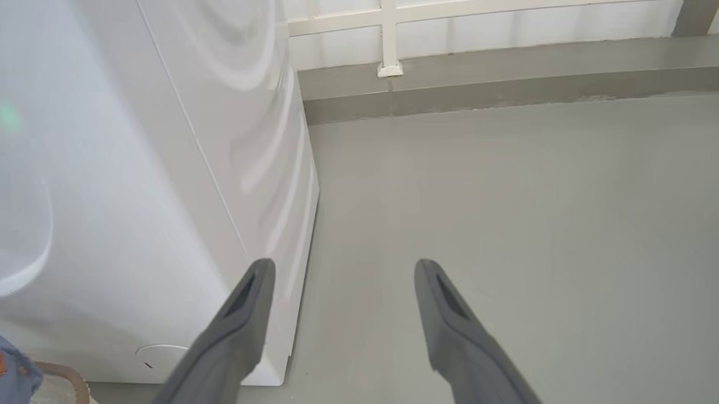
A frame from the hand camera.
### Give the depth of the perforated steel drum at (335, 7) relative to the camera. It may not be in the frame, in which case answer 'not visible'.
not visible

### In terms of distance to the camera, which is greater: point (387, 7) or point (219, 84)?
As for point (387, 7) and point (219, 84), the farther away is point (387, 7).

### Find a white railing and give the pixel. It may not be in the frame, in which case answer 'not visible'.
(522, 0)

